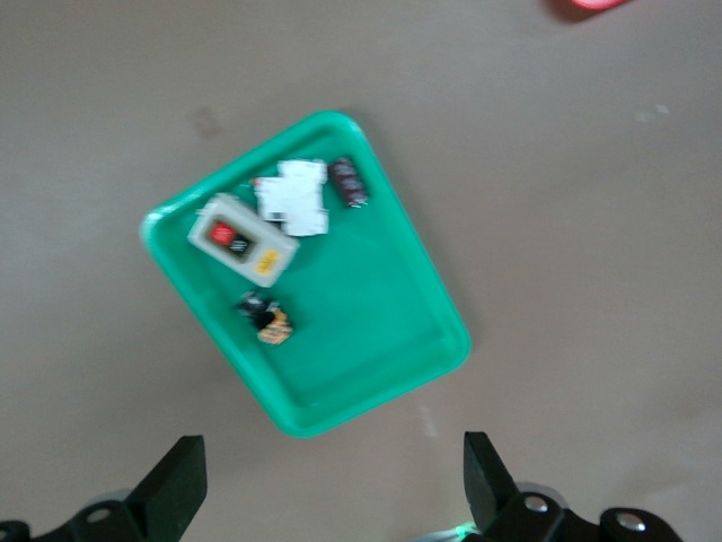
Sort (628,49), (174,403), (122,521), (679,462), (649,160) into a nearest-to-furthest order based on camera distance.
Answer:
(122,521) → (628,49) → (649,160) → (174,403) → (679,462)

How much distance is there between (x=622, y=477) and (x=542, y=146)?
488mm

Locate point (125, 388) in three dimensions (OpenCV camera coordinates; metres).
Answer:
(-0.309, 0.146, 0.560)

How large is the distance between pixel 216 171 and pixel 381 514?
20.62 inches

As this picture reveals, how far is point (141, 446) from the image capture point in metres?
0.589

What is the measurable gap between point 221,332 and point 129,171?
20.4 cm

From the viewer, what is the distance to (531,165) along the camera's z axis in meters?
0.480

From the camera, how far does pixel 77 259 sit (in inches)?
19.83

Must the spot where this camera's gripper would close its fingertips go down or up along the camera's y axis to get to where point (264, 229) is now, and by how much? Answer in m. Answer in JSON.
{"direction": "up", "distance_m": 0.109}

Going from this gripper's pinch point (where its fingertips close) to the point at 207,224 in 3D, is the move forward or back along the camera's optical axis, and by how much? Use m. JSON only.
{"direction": "forward", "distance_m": 0.277}

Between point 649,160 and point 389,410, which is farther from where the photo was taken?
point 389,410

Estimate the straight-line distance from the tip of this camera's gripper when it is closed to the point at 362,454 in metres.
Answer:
0.473

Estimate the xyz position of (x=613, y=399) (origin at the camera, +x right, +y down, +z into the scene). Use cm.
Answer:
(33.1, 16.5, 57.9)

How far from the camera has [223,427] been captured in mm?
582

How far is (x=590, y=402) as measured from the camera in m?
0.580

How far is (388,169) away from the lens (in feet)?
1.569

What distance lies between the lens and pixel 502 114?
1.516 feet

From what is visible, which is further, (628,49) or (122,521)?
(628,49)

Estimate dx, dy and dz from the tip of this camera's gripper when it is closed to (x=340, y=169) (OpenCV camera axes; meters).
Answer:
(-0.015, -0.171, 0.285)

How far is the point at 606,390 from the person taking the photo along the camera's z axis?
57.4 centimetres

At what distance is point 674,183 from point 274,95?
17.80 inches

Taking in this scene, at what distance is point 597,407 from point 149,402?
0.594 m

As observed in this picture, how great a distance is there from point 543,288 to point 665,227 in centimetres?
15.4

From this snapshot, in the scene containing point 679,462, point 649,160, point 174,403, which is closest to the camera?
point 649,160

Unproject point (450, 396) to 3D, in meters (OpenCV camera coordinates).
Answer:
(0.113, 0.159, 0.573)

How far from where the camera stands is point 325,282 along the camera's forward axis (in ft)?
1.688
